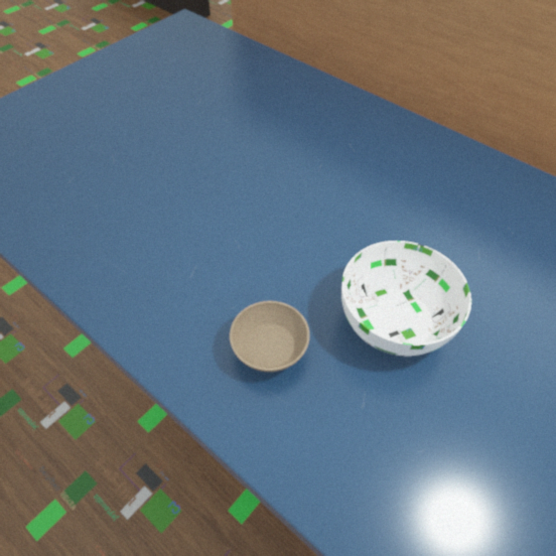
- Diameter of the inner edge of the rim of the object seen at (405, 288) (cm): 14.5
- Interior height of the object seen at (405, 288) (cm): 6.4
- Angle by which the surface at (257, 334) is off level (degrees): 1
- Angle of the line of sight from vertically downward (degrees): 37
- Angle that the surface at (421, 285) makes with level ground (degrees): 53
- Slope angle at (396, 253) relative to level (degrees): 80
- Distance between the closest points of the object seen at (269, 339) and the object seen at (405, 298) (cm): 4.7
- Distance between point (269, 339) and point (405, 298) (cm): 18.8
